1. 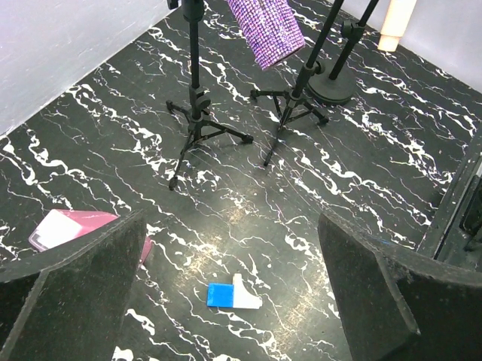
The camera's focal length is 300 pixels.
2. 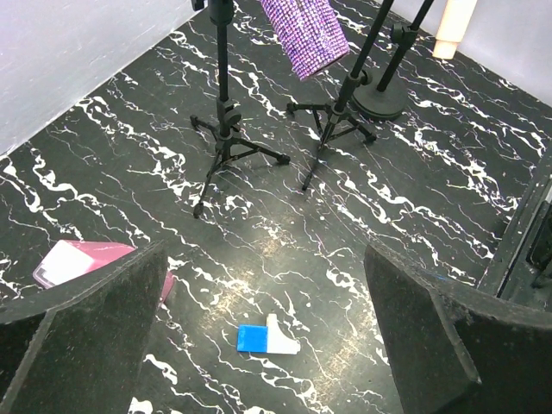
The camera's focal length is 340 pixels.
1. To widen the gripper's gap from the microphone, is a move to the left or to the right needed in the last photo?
Left
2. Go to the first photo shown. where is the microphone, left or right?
Right
